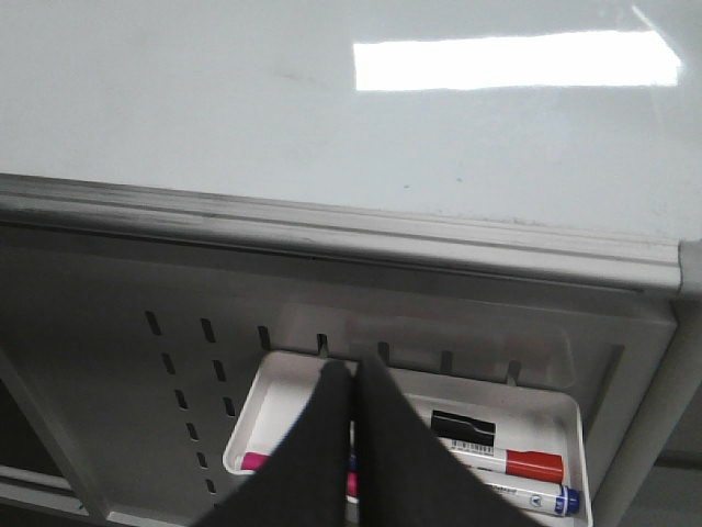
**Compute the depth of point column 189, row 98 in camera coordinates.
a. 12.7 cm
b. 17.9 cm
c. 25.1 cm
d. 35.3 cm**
c. 25.1 cm

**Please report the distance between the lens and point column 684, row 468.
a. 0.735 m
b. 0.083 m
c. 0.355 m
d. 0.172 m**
c. 0.355 m

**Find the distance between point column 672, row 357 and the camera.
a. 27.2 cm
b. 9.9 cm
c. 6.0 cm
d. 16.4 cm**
a. 27.2 cm

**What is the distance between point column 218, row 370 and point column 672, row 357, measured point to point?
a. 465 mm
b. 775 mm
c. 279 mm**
c. 279 mm

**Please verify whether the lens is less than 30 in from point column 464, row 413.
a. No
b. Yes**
b. Yes

